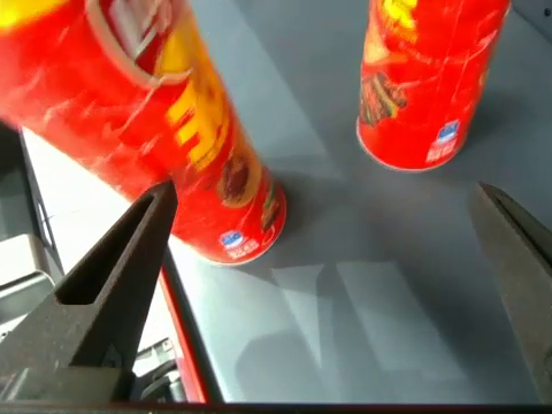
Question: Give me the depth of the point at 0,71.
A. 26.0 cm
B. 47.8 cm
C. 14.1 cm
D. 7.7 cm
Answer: D.

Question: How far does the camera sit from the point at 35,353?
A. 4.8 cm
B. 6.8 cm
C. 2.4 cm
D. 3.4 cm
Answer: B.

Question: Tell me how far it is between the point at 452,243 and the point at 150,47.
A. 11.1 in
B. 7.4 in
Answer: B.

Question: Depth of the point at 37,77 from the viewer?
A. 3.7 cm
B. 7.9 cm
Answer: B.

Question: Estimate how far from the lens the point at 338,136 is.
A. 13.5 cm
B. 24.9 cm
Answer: B.

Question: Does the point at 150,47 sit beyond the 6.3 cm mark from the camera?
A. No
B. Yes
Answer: B.

